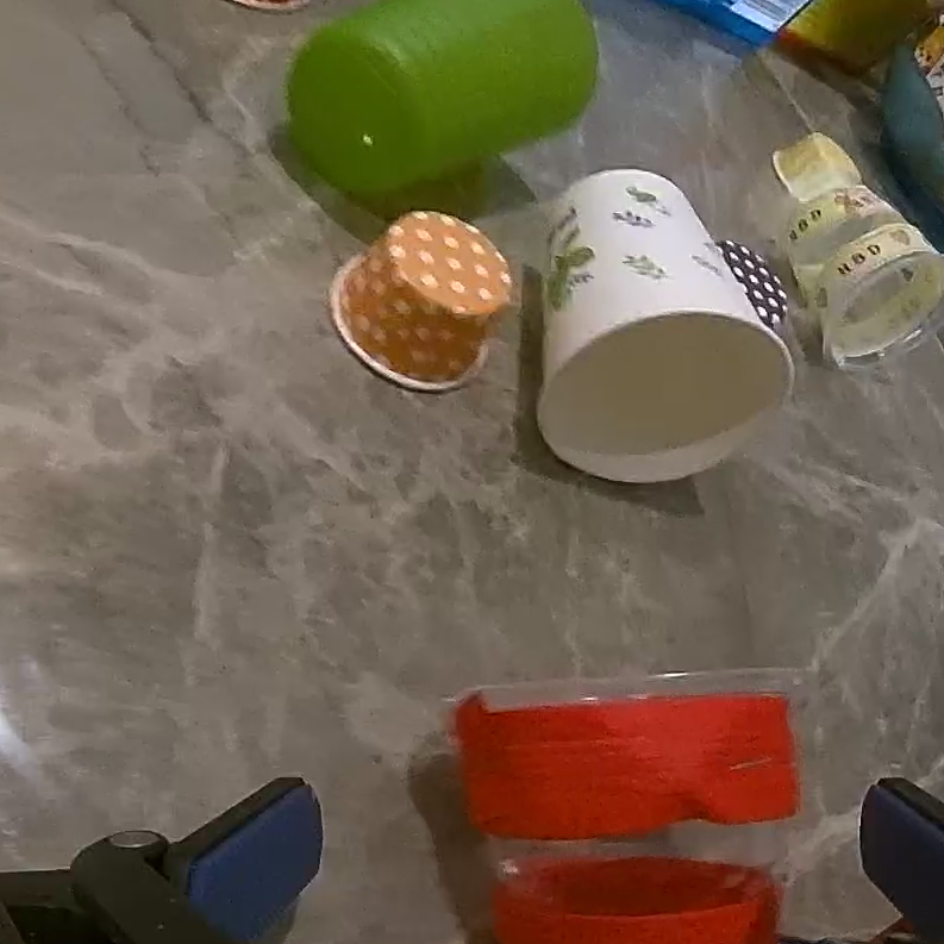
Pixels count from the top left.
Report the longest visible dimension of the white paper cup.
A. 9 cm
B. 13 cm
A. 9 cm
What's the range from the camera to the white paper cup?
A. 6 cm
B. 23 cm
C. 10 cm
D. 15 cm
B. 23 cm
what's the real distance the white paper cup located at (664, 366) to the orange dotted cupcake liner located at (413, 307)
A. 22 cm
B. 7 cm
C. 4 cm
D. 12 cm
B. 7 cm
How far into the scene is the orange dotted cupcake liner located at (413, 307), counting from the camera?
A. 46 cm
B. 22 cm
B. 22 cm
